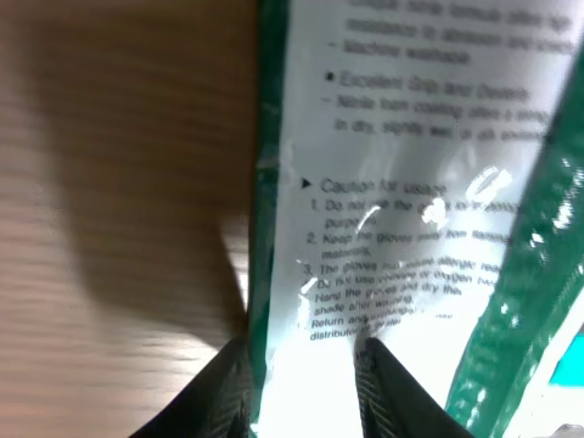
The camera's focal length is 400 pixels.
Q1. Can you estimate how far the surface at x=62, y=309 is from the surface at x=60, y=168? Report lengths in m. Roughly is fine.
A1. 0.03

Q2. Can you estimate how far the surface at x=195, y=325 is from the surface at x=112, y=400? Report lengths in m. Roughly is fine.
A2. 0.03

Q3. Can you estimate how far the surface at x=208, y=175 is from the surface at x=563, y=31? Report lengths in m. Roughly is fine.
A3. 0.07

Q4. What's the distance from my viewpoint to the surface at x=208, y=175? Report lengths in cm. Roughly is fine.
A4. 8

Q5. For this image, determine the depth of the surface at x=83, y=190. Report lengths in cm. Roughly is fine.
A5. 8

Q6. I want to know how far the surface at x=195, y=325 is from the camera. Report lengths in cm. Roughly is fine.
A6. 9

